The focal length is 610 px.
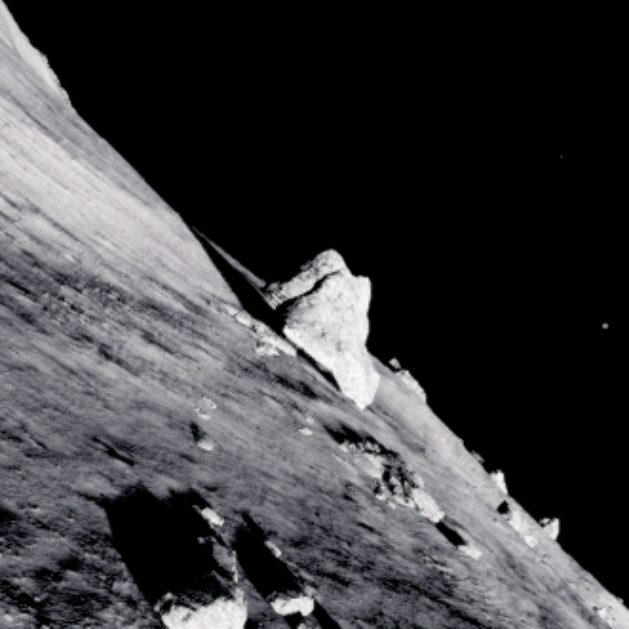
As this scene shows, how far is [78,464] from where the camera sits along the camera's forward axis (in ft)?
33.3

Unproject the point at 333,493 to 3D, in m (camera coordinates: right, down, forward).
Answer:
(0.49, 5.35, 18.24)

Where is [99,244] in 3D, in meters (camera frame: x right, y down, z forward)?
(-9.10, -2.93, 24.77)

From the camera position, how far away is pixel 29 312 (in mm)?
14827

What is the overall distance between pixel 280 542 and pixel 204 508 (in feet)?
7.10

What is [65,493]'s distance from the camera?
9103 millimetres

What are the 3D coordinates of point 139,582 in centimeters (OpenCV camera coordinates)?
(-250, 381, 835)

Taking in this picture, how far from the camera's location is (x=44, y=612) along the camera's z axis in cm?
653

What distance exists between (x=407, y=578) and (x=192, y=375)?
868 cm

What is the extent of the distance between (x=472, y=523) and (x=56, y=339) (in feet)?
67.4

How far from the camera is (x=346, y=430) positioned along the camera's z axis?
2600cm

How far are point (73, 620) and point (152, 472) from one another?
5.12 m

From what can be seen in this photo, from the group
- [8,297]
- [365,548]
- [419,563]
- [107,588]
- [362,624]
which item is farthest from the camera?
[419,563]

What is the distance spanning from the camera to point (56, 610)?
668 centimetres

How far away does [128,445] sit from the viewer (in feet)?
39.9

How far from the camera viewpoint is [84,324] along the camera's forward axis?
16739mm

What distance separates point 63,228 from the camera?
2313cm

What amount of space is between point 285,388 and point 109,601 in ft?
59.5

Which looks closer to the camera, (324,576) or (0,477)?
(0,477)

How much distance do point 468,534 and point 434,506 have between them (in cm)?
306

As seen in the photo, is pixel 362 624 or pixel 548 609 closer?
pixel 362 624

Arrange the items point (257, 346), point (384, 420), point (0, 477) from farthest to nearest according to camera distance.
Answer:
1. point (384, 420)
2. point (257, 346)
3. point (0, 477)

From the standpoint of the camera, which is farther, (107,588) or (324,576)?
(324,576)
